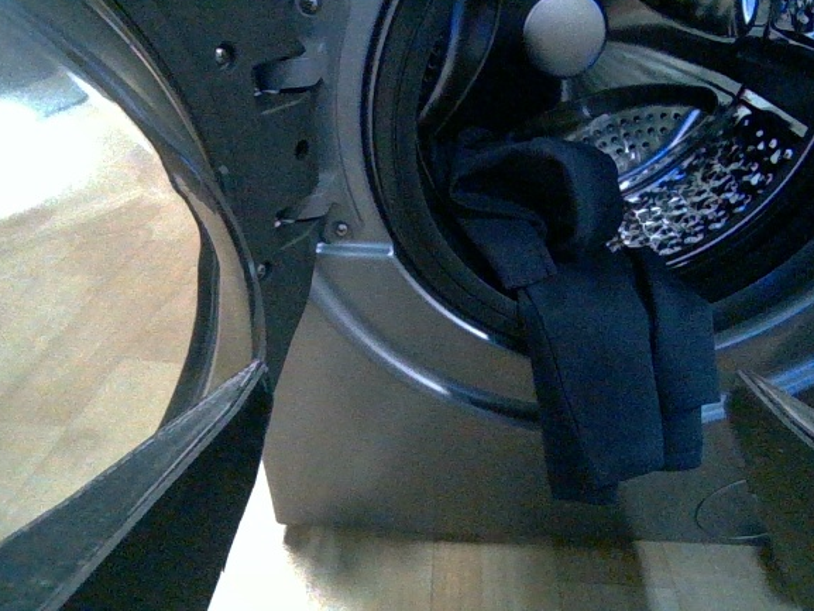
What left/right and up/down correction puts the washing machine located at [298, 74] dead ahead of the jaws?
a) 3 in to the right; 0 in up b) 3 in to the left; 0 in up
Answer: b) 3 in to the left; 0 in up
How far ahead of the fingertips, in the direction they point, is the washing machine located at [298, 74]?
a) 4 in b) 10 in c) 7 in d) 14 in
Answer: b) 10 in
